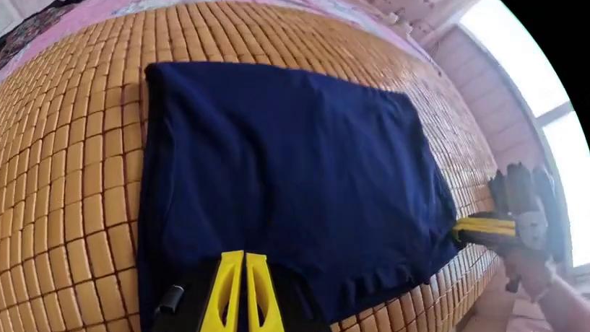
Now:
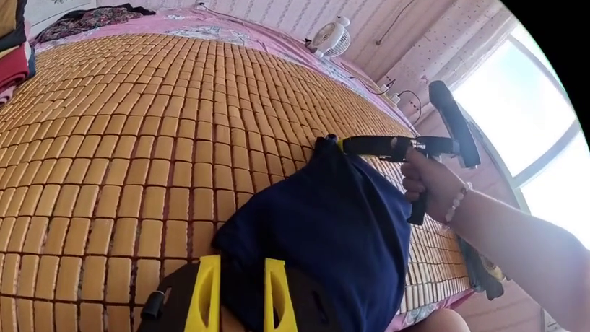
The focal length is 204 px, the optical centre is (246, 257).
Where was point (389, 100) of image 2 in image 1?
[401, 30]
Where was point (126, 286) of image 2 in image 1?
out of view
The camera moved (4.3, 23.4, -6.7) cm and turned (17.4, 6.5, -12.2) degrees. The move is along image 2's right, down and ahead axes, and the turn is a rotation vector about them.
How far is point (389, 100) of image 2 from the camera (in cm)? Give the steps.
Same point in image 1: (401, 30)
Lens distortion: too large to triangulate
Depth ~ 105.7 cm
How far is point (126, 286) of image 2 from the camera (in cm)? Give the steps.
Same point in image 1: out of view, so can't triangulate
Depth ~ 19.4 cm
